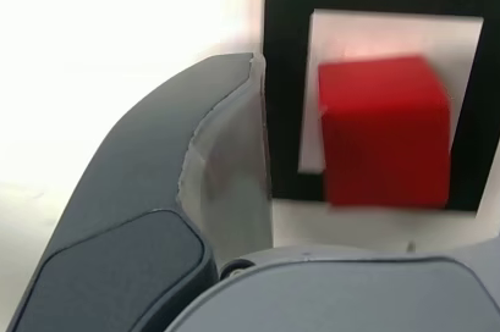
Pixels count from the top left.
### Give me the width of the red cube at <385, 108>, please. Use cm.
Around 4.1 centimetres, I'd say.

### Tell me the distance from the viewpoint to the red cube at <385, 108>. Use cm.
Looks like 15.2 centimetres.

